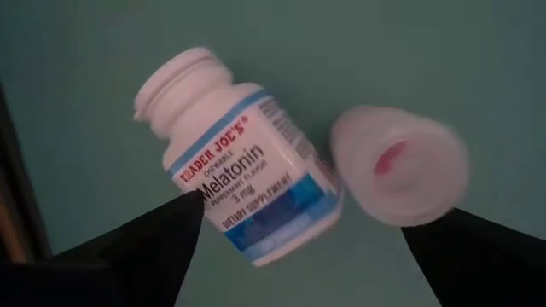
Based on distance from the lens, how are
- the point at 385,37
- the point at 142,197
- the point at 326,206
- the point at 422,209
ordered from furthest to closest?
the point at 142,197
the point at 385,37
the point at 326,206
the point at 422,209

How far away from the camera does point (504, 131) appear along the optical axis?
13.0cm

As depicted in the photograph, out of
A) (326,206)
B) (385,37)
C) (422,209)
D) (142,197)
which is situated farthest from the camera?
(142,197)

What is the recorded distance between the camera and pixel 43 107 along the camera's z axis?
140 millimetres

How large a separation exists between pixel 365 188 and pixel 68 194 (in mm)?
159

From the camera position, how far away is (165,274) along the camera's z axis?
79 millimetres

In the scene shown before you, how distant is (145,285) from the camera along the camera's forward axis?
0.07 m

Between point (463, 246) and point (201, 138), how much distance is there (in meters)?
0.09

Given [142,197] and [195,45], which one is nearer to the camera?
[195,45]

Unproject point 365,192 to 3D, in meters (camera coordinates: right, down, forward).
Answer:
(0.028, 0.011, 0.085)

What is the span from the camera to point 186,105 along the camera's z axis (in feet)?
0.35

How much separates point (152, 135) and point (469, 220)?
13.6 centimetres

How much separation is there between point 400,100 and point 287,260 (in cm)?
10.3

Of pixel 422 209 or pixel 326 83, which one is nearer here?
pixel 422 209

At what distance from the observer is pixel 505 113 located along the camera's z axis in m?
0.13

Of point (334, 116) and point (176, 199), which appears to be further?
point (334, 116)

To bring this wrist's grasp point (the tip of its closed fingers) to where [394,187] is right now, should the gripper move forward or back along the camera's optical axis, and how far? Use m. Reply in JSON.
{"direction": "back", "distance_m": 0.026}

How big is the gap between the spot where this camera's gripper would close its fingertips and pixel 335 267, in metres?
0.07

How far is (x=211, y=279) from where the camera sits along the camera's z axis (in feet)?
0.53

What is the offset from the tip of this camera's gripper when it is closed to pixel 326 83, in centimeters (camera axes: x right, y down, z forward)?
(1.4, -5.3, 2.0)

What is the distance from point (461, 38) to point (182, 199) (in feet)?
0.44

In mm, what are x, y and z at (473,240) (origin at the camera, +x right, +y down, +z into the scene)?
(51, 22, 70)

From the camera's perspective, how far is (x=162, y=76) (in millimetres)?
108

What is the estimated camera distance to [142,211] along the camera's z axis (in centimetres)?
15.2

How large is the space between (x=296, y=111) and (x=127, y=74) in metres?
0.08

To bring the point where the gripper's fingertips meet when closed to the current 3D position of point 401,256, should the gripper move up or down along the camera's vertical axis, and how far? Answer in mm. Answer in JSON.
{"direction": "down", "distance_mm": 36}

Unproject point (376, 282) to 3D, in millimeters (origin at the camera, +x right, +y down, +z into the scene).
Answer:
(58, 72, 156)
